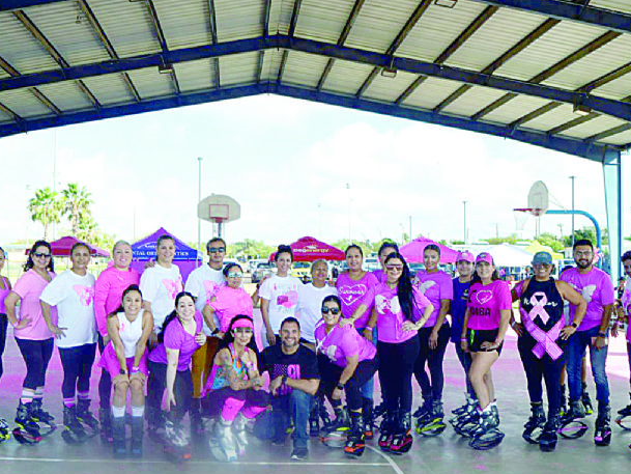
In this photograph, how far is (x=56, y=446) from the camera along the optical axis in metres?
5.47

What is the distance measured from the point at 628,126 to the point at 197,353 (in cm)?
1672

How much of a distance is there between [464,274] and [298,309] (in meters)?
1.73

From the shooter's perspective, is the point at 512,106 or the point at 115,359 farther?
the point at 512,106

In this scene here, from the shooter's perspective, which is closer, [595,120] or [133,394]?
[133,394]

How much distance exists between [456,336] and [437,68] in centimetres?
1130

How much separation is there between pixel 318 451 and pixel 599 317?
302cm

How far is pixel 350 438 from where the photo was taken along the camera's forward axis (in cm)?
554

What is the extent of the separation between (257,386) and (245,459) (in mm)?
601

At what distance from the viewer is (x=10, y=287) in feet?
19.5

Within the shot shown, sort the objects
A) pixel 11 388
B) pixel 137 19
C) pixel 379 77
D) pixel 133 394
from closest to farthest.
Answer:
pixel 133 394
pixel 11 388
pixel 137 19
pixel 379 77

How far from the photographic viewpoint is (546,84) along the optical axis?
56.6ft

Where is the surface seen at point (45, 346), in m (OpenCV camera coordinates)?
(-2.35, 0.96, 5.76)

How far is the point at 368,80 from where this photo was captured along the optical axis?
19295 mm

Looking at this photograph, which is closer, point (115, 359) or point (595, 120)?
point (115, 359)

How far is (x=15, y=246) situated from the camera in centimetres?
5441

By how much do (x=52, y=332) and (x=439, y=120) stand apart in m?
17.6

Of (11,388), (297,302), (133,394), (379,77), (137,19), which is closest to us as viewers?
(133,394)

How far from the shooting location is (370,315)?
620cm

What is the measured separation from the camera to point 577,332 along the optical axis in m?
6.61

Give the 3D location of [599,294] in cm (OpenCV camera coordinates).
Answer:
(264, 53, 663)

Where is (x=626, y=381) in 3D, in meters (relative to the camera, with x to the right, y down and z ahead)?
(4.25, 1.98, 9.77)

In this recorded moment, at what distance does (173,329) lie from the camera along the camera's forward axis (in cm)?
555
